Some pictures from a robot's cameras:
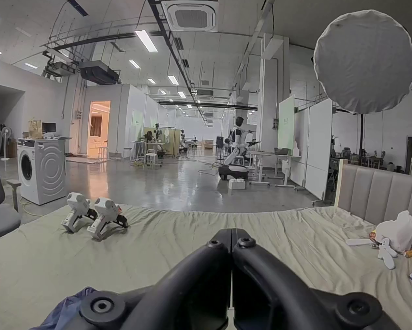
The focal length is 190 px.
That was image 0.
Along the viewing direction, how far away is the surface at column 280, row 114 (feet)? approximately 14.7 ft
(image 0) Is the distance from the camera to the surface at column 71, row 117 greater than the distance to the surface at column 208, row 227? yes
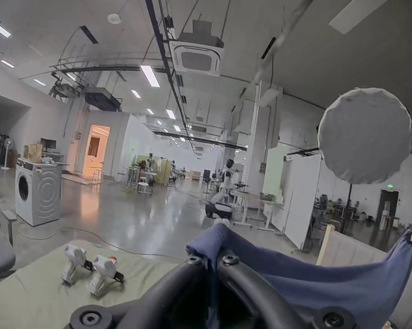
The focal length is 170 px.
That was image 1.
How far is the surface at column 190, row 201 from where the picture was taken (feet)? approximately 18.7 ft
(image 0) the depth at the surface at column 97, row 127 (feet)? approximately 22.1 ft
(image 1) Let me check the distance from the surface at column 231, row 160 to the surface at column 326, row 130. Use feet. approximately 11.1 ft
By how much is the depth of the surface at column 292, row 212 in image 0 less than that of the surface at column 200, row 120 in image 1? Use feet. 22.7 ft
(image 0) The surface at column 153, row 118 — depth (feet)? approximately 24.6 ft
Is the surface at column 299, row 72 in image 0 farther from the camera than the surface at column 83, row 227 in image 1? yes
